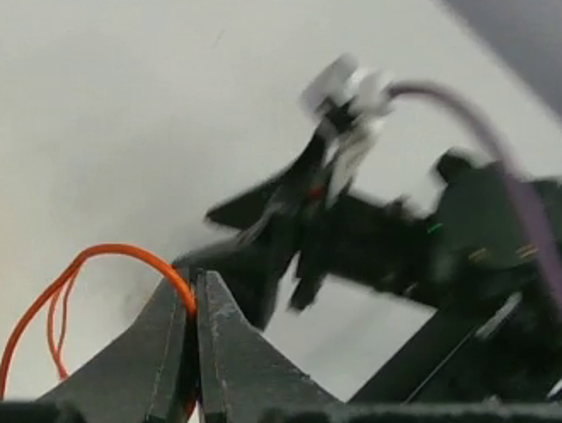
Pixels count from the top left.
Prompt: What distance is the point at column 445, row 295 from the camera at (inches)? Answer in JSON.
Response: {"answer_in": 15.8}

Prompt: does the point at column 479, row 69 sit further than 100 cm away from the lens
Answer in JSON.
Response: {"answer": false}

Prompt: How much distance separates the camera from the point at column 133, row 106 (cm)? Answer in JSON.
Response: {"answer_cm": 61.8}

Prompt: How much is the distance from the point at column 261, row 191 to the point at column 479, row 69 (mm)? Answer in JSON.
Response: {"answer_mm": 431}

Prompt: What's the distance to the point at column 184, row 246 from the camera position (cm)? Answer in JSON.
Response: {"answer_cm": 57.9}

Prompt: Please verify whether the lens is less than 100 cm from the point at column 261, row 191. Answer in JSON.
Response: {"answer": true}

